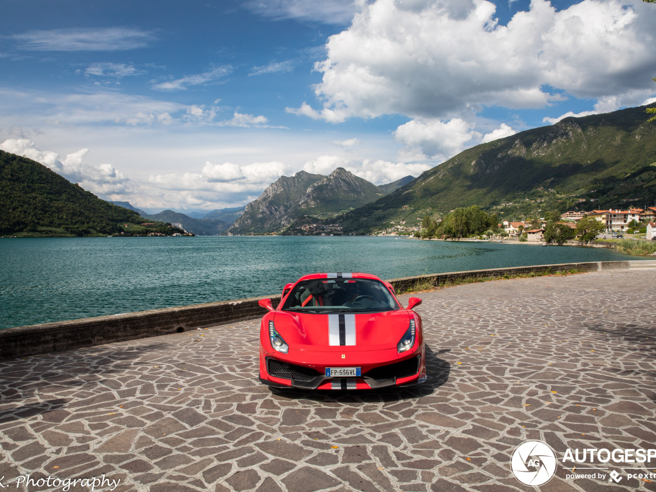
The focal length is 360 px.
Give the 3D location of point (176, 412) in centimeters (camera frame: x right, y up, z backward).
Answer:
(-164, -181, -389)

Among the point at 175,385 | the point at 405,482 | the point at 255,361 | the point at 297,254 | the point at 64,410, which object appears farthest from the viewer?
the point at 297,254

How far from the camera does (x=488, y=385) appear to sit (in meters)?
4.74

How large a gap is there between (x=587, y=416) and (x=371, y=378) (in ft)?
7.28

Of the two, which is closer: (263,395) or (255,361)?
(263,395)

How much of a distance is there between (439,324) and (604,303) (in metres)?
6.15

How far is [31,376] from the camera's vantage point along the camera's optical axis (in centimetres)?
494

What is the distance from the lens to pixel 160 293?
83.0 feet

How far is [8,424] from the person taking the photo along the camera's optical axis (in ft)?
11.6

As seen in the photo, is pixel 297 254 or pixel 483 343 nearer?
pixel 483 343

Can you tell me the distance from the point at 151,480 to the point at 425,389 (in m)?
3.24

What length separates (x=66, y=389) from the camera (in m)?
4.52

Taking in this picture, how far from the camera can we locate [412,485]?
2683mm

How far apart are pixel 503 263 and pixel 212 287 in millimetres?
43709

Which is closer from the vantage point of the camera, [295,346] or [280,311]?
[295,346]

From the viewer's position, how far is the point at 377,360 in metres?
3.97

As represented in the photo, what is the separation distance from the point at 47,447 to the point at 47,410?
3.16 feet

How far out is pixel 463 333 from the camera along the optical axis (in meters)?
7.58

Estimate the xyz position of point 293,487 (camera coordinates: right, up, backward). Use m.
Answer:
(-0.25, -1.76, -2.65)

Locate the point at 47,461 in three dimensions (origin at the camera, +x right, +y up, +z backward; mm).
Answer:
(-2290, -1765, -2918)

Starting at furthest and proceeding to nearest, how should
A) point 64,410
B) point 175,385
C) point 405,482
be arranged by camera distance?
point 175,385, point 64,410, point 405,482

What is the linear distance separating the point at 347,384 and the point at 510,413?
1746 millimetres

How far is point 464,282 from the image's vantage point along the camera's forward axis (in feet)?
51.6
